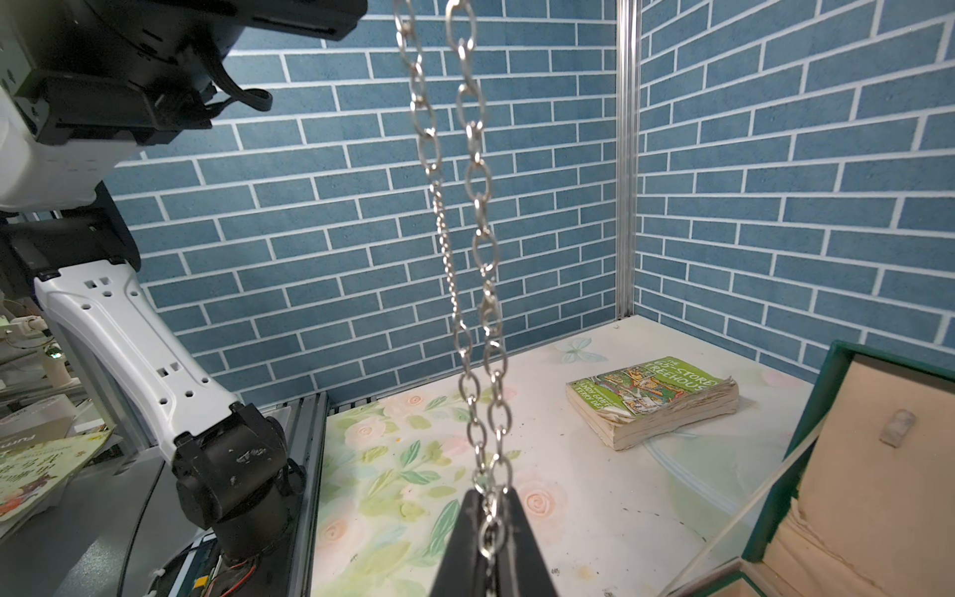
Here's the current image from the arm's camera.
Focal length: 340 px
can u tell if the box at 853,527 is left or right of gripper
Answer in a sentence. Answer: To reach the box at 853,527, the hand has to go right.
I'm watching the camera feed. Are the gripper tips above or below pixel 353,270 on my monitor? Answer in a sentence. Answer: The gripper tips appear below pixel 353,270 in the camera image.
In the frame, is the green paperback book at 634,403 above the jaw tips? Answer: Yes.
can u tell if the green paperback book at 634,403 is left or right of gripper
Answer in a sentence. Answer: To reach the green paperback book at 634,403, the hand has to go right.
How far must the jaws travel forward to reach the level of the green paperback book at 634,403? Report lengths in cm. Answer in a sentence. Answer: Looking down the gripper's axis, the fingertips are behind the green paperback book at 634,403 by 30.5 centimeters.
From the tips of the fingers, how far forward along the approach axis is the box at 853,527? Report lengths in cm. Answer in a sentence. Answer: Looking down the gripper's axis, the fingertips are behind the box at 853,527 by 7.3 centimeters.
